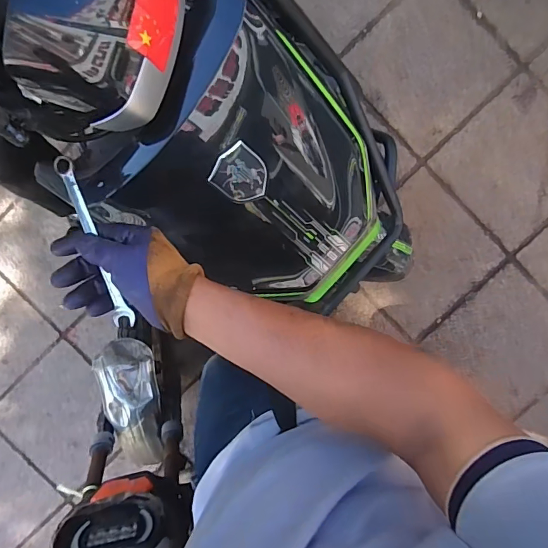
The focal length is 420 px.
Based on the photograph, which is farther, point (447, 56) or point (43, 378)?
point (43, 378)

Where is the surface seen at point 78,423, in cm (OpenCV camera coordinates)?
(-68.1, 52.0, 146.4)

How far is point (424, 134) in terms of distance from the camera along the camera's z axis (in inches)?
51.90

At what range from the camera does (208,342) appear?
385mm

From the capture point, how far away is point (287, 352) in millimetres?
353

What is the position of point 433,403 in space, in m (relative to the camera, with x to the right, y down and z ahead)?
(0.114, 0.093, 0.301)

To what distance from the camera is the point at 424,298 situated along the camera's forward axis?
4.460 feet

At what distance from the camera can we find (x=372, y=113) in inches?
50.52

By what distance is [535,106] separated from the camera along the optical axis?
4.297 feet

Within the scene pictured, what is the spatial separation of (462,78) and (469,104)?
0.080m

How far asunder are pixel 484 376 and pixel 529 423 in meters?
0.223

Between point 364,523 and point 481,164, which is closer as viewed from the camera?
point 364,523

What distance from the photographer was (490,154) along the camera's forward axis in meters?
1.292

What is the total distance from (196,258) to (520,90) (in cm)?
119.7

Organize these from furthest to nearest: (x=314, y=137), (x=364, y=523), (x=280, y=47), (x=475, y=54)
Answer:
1. (x=475, y=54)
2. (x=314, y=137)
3. (x=280, y=47)
4. (x=364, y=523)

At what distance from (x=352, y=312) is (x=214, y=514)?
1.050m

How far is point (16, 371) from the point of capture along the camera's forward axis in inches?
56.33

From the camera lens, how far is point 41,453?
1456mm

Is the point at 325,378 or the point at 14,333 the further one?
the point at 14,333

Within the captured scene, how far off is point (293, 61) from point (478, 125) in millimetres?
1015

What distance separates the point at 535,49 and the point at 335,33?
24.21 inches

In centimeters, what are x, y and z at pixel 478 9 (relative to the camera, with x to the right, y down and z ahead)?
(61.6, -79.6, 126.8)

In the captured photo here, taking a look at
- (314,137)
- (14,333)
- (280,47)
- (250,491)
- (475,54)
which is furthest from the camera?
(14,333)
